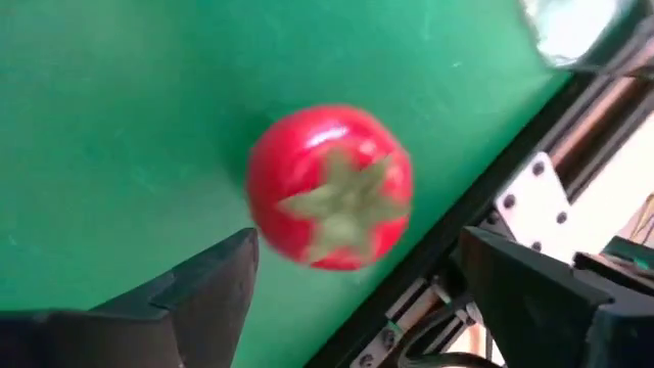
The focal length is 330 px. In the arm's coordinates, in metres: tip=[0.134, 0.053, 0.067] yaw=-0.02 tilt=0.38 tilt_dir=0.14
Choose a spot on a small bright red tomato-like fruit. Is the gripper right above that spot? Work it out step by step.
Small bright red tomato-like fruit: pixel (330, 180)
Where the gripper would land: (349, 222)
Error right in the image ≈ -0.005 m
Error up in the image ≈ 0.016 m
Image right, in the arm's axes = (cos(yaw), sin(yaw)) = (cos(-0.02), sin(-0.02)) = (1.000, -0.020)
Image up, in the arm's axes = (-sin(yaw), cos(yaw)) = (0.020, 1.000)
Move = error right × image right + error up × image up = -0.005 × (1.000, -0.020) + 0.016 × (0.020, 1.000) = (-0.005, 0.016) m
Target = tip + move = (0.134, 0.053) + (-0.005, 0.016) = (0.129, 0.069) m
Distance to move = √((-0.005)² + 0.016²) = 0.017 m
Lined up (within 0.02 m)? 0.017 < 0.02, so yes
